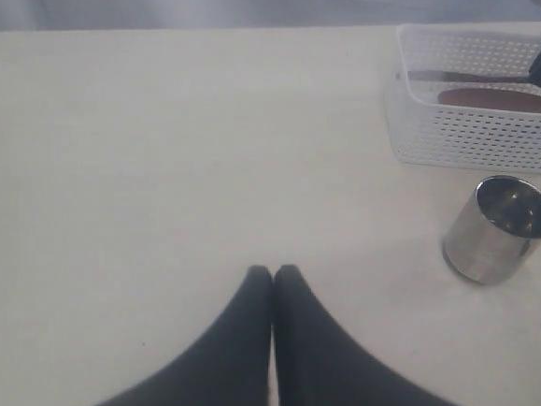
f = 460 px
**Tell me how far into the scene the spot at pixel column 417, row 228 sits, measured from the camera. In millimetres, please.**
456

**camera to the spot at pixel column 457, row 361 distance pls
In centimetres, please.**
37.4

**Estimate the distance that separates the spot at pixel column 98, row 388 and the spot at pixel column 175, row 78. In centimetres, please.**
38.3

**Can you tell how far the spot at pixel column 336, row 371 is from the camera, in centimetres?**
6.9

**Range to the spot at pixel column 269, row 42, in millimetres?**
655

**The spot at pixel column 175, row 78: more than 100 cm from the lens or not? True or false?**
false

